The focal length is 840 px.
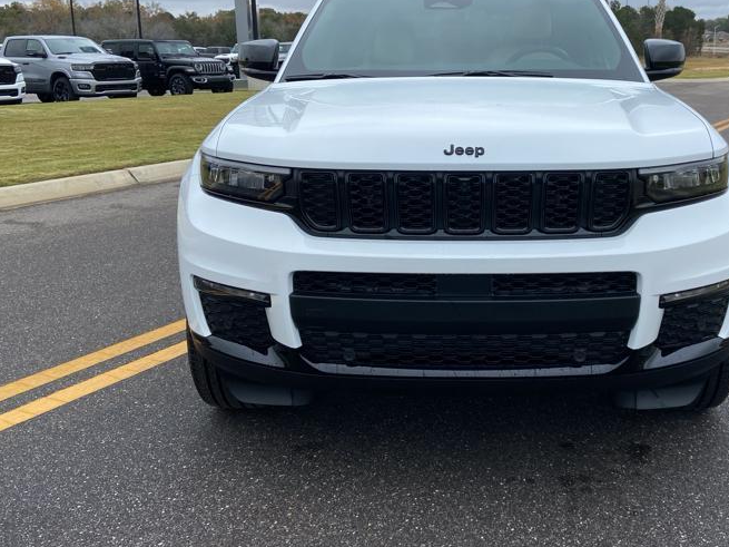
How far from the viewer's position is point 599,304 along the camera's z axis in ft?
8.14

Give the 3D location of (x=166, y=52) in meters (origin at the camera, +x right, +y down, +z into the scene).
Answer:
(-5.96, -6.67, 25.60)

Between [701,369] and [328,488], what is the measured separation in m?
1.31

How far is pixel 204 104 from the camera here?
64.2 ft

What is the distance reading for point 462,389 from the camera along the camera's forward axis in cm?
264

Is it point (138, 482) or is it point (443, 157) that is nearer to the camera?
point (443, 157)

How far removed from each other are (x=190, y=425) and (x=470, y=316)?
144 cm

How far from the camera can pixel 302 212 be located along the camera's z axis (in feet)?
8.76

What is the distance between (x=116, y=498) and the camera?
115 inches

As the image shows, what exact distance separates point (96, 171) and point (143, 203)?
5.54 feet

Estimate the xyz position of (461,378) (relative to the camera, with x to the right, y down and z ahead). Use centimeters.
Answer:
(30, 33, 262)

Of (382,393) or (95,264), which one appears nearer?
(382,393)

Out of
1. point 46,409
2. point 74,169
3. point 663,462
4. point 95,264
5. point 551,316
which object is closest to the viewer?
point 551,316

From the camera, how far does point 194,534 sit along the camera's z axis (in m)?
2.71

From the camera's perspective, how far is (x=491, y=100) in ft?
10.0

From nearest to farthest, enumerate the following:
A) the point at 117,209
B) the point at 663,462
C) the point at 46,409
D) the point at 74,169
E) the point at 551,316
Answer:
1. the point at 551,316
2. the point at 663,462
3. the point at 46,409
4. the point at 117,209
5. the point at 74,169

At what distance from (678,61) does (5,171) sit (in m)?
7.73

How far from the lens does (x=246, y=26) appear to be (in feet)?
84.0

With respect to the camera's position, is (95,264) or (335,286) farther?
(95,264)

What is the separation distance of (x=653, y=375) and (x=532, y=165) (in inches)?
30.7

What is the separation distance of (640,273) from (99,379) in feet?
8.21

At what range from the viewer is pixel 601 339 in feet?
8.38

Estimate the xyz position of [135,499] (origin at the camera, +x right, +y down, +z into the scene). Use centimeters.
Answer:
(-75, 74, 291)
